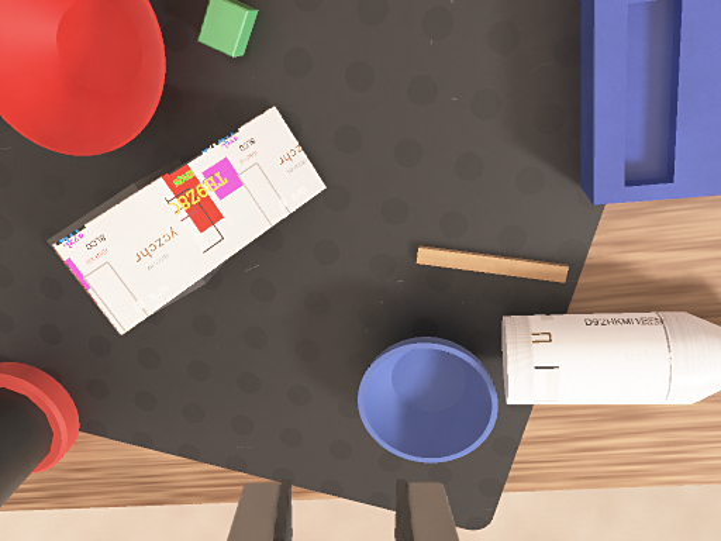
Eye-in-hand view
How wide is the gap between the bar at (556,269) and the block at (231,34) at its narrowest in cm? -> 15.8
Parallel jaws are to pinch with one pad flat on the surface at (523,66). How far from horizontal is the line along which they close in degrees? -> 90
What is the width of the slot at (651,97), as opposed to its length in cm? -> 2.5
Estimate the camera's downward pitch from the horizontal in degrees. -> 67
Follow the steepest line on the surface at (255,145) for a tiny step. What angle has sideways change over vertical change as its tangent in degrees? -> 47
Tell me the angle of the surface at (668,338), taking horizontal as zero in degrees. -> 52
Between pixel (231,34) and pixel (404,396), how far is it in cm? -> 25.9
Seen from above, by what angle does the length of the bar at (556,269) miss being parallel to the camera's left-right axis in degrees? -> 5
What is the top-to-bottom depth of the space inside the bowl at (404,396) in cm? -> 3.1
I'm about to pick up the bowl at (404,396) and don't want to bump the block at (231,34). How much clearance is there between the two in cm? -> 19.7
